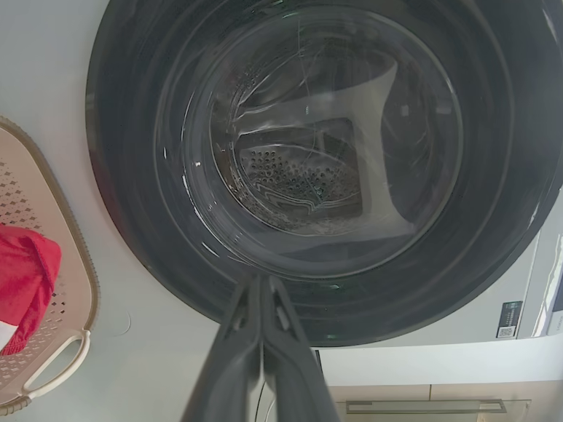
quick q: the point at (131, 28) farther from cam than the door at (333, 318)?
nope
